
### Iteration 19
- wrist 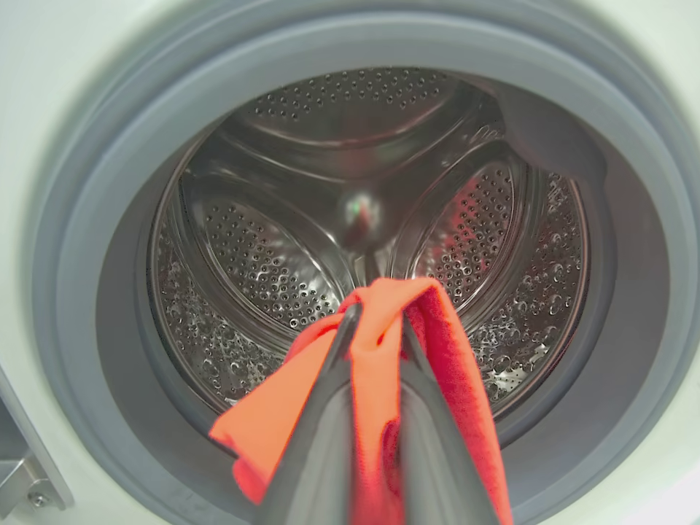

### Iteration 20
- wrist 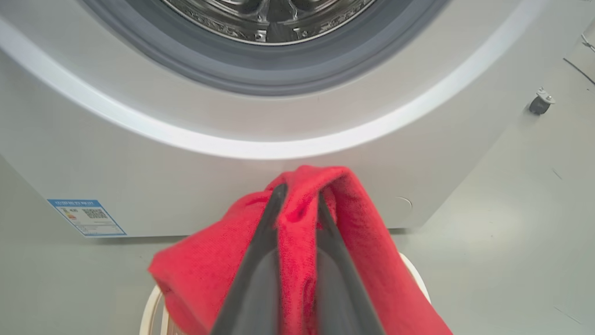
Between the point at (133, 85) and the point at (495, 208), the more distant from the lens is the point at (495, 208).

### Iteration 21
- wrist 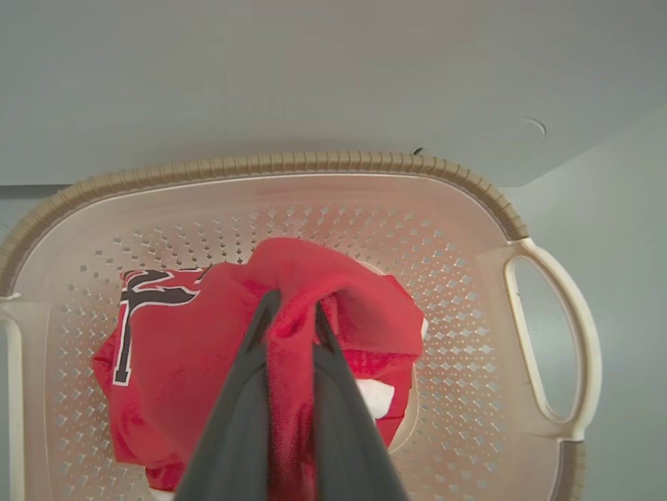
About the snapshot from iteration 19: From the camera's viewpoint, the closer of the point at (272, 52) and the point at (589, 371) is the point at (272, 52).
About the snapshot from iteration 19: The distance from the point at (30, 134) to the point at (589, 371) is 10.6 inches.
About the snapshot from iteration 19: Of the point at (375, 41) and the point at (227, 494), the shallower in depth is the point at (375, 41).
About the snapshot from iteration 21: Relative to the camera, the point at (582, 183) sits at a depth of 17.2 inches.
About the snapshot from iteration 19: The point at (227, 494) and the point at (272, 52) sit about 9.8 inches from each other.
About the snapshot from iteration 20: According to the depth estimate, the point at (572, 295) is 19.0 inches from the camera.
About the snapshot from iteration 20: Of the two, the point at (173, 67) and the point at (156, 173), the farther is the point at (156, 173).
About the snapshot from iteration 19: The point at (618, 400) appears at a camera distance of 6.9 inches.
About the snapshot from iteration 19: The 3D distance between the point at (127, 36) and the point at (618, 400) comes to 10.2 inches.
